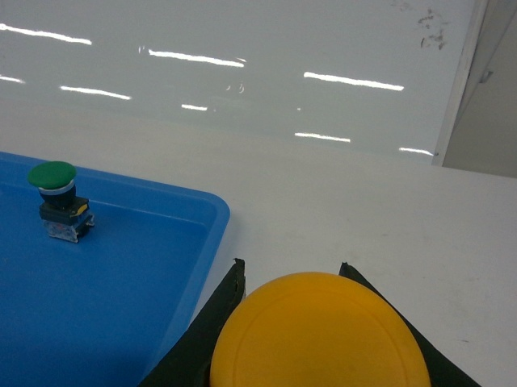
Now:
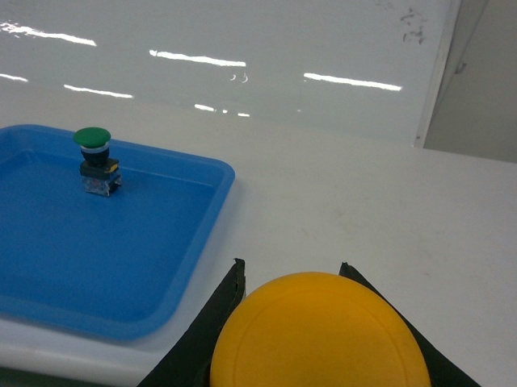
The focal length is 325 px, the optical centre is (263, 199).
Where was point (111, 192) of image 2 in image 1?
[81, 236]
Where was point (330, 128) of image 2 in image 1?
[338, 144]
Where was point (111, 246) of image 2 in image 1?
[74, 315]
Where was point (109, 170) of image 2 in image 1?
[76, 213]
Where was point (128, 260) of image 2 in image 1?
[95, 336]
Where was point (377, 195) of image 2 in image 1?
[397, 229]
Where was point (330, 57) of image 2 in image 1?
[339, 65]
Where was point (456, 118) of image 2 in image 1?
[478, 131]
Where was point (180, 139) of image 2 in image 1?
[168, 162]
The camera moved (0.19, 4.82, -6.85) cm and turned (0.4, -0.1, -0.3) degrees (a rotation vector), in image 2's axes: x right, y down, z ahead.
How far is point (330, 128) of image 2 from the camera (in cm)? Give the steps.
In image 1: (338, 144)
Lens distortion: small
With the camera's turn undone = (338, 144) rotated by (-0.4, 0.1, 0.3) degrees = (339, 147)
Shift in y = 147 - 128 = 19 px
Pixels from centre = 147 - 199 = -52 px
Depth = (focal length × move down - pixels from centre × move ahead) / shift = (325 × 4.82 - (-52) × (-6.85)) / 19 = (1566.5 - 356.2) / 19 = 1210.3 / 19 = 63.7 cm
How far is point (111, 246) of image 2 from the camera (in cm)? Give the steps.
In image 1: (74, 315)
Lens distortion: small
With the camera's turn undone = (74, 315) rotated by (-0.4, 0.1, 0.3) degrees = (74, 316)
Shift in y = 316 - 246 = 70 px
Pixels from centre = 316 - 199 = 117 px
Depth = (focal length × move down - pixels from centre × move ahead) / shift = (325 × 4.82 - 117 × (-6.85)) / 70 = (1566.5 - (-801.45)) / 70 = 2367.95 / 70 = 33.8 cm
